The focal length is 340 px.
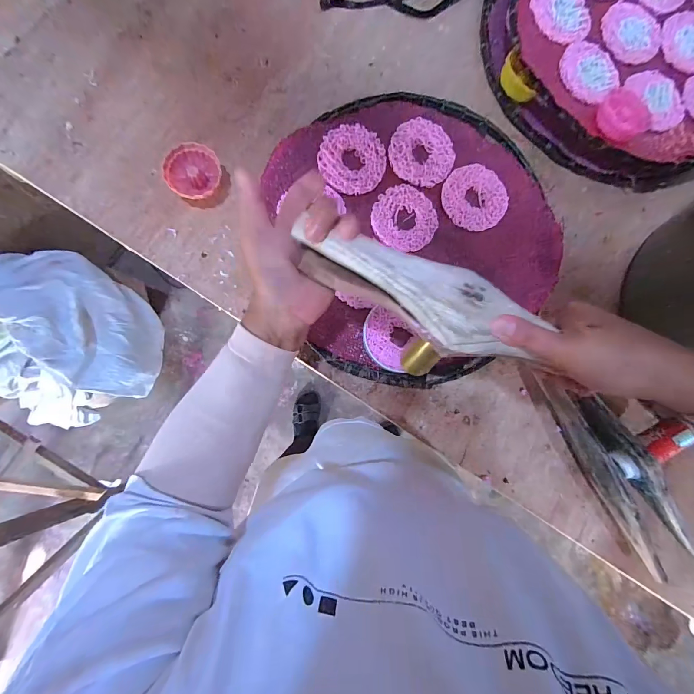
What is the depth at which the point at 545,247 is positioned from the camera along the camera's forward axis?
42.1cm

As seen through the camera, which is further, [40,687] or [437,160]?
[437,160]

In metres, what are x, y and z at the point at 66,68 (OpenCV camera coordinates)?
(-0.319, -0.317, 0.392)

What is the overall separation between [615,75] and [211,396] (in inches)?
23.43

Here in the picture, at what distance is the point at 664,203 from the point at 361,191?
1.385 feet

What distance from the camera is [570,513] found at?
1.385ft

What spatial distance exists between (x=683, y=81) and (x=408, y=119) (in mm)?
363

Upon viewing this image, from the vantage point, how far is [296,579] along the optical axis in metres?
0.209

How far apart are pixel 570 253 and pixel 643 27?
29.7cm

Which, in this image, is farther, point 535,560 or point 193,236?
point 193,236

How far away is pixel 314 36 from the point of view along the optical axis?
0.436 metres

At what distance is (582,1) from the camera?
42.5 centimetres

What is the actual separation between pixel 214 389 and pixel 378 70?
447 millimetres

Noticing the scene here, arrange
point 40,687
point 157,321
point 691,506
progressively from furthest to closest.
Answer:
point 157,321
point 691,506
point 40,687

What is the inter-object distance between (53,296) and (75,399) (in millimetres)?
292

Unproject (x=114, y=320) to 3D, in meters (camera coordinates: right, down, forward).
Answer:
(-0.681, -0.077, 1.008)

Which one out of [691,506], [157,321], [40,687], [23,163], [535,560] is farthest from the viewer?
[157,321]

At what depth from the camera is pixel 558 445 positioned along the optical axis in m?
0.431

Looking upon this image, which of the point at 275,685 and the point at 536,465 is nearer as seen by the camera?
the point at 275,685

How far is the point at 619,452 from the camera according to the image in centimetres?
38.7

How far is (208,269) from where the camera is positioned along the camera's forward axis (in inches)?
15.71

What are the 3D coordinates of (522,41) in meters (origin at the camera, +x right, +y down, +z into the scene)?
(0.208, -0.361, 0.407)

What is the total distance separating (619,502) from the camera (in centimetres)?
38.2
